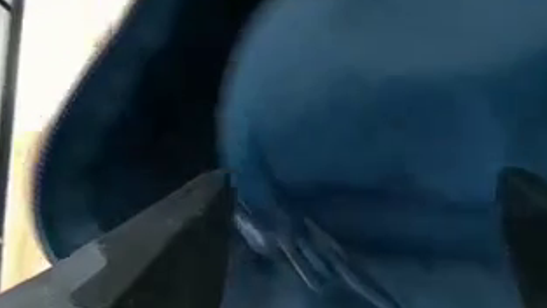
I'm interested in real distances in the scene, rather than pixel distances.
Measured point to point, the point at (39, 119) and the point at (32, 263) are 4.3 in apart.
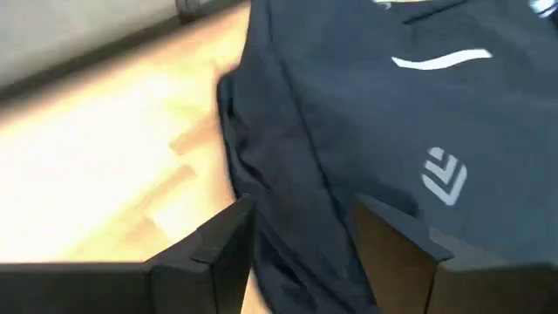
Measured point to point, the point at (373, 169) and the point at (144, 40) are 11.1 in apart.
